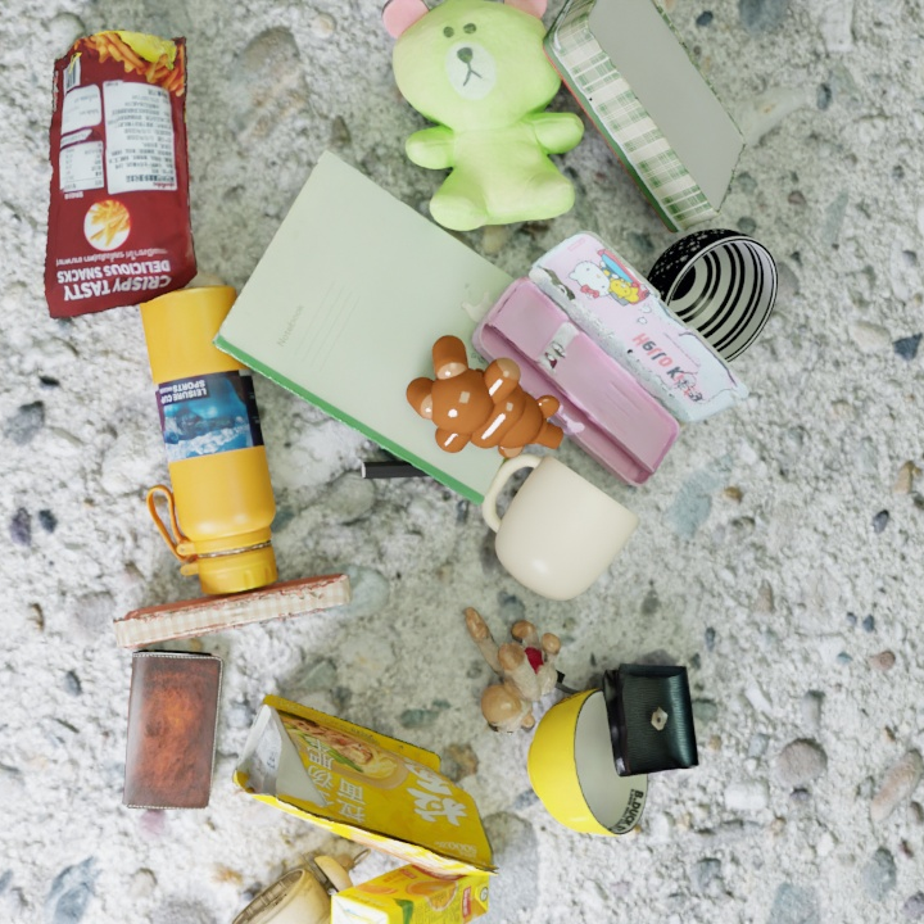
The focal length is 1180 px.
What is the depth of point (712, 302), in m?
0.970
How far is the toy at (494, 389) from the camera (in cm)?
92.6
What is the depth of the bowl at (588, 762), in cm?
97.5
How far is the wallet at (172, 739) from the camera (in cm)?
93.7
